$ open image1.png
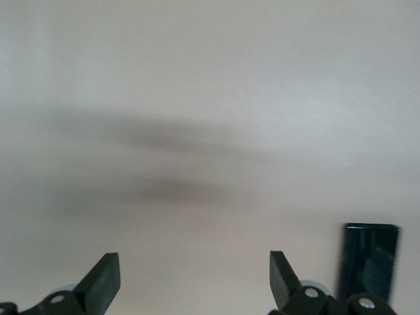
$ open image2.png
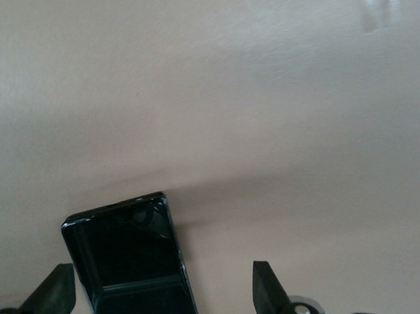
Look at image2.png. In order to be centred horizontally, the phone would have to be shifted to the right.
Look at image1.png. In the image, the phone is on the right.
